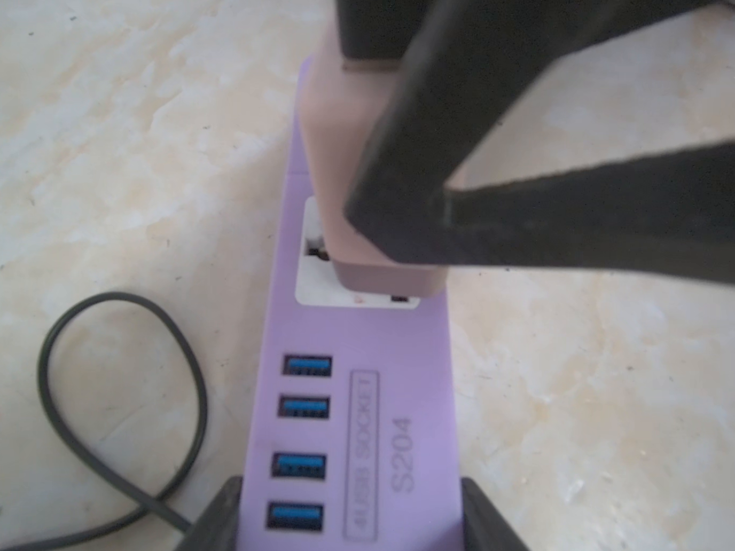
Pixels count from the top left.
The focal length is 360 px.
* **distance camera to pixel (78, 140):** 14.2 centimetres.
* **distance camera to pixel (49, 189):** 13.1 centimetres.
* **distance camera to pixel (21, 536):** 8.9 centimetres.
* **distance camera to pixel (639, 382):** 12.1 centimetres.
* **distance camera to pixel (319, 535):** 7.1 centimetres.
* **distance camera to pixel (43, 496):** 9.3 centimetres.
